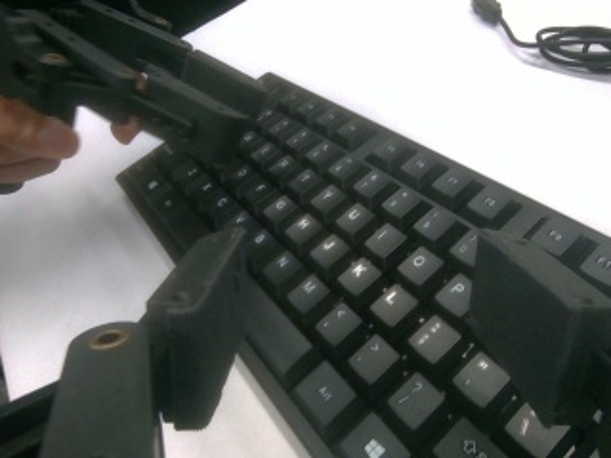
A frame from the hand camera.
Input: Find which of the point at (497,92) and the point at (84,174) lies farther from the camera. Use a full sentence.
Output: Looking at the point at (497,92) and the point at (84,174), the one further back is the point at (84,174).
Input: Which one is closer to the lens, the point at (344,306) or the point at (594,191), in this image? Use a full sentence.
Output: Of the two, the point at (344,306) and the point at (594,191), the one nearest the camera is the point at (344,306).
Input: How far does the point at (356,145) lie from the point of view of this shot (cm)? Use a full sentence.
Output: The camera depth at the point at (356,145) is 21.6 cm.
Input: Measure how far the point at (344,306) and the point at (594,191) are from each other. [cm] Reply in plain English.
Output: Straight-line distance, the point at (344,306) to the point at (594,191): 12.8 cm.
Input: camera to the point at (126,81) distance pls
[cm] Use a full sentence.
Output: The estimated depth of the point at (126,81) from the camera is 15.1 cm.
